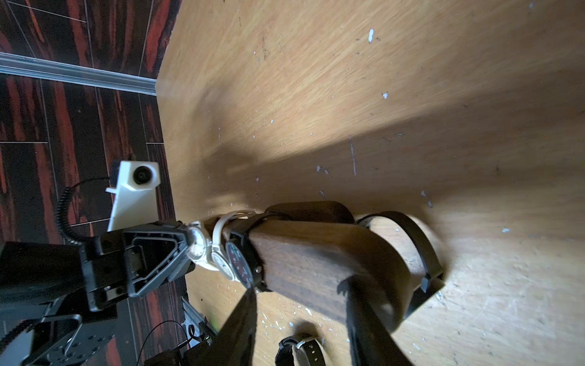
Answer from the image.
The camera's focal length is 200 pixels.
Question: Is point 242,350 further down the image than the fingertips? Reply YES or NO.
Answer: YES

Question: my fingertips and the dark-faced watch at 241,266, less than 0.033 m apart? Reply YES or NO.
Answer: NO

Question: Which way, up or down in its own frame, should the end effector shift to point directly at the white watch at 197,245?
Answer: down

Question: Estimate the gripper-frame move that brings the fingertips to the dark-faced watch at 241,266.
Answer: left: 0.040 m, down: 0.030 m and forward: 0.044 m

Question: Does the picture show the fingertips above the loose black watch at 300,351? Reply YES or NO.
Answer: YES

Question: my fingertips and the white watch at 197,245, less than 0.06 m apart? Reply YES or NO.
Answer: NO

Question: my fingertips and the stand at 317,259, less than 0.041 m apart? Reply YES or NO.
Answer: YES

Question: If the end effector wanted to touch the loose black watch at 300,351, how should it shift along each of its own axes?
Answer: right: 0.004 m, down: 0.176 m and forward: 0.064 m

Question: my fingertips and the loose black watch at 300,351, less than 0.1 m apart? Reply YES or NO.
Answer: NO

